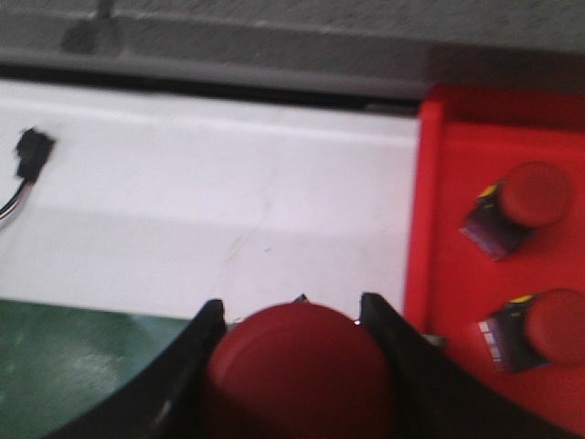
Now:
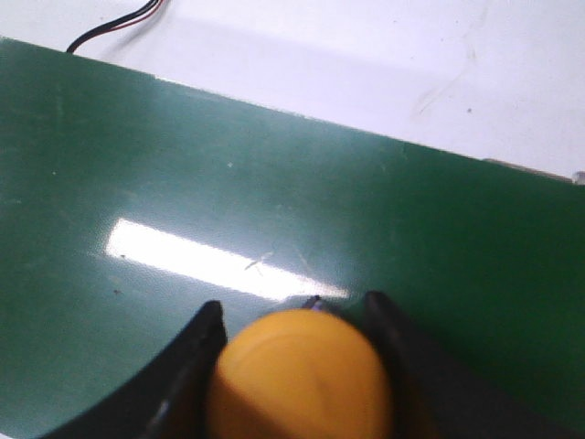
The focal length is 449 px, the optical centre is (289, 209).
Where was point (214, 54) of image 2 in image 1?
[67, 234]
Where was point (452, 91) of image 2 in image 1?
[255, 235]
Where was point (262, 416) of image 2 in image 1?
moved
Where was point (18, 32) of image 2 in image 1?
out of view
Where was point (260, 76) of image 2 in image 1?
[105, 247]
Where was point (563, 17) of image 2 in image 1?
[329, 165]
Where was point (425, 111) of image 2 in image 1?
[236, 255]
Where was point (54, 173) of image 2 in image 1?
out of view
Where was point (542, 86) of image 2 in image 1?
[319, 222]
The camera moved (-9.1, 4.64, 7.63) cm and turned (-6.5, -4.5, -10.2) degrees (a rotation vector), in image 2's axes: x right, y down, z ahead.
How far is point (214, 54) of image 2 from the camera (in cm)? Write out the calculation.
Match in image 1: (67, 234)
Lens distortion: small
Without the rotation = (67, 234) rotated by (6.5, 4.5, 10.2) degrees = (112, 148)
Disparity in x = 112 − 214 = -102 px
Pixels from centre = 112 − 289 = -177 px
Depth = (focal length × move right − pixels from centre × move ahead) ÷ disparity = (449 × (-9.1) − (-177) × 7.63) ÷ (-102) = (-4085.9 − (-1350.51)) ÷ (-102) = -2735.39 ÷ (-102) = 26.8 cm
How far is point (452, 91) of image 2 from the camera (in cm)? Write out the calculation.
Match in image 1: (255, 235)
Lens distortion: small
Without the rotation = (255, 235) rotated by (6.5, 4.5, 10.2) degrees = (291, 181)
Disparity in x = 291 − 452 = -161 px
Pixels from centre = 291 − 289 = 2 px
Depth = (focal length × move right − pixels from centre × move ahead) ÷ disparity = (449 × (-9.1) − 2 × 7.63) ÷ (-161) = (-4085.9 − 15.26) ÷ (-161) = -4101.16 ÷ (-161) = 25.5 cm
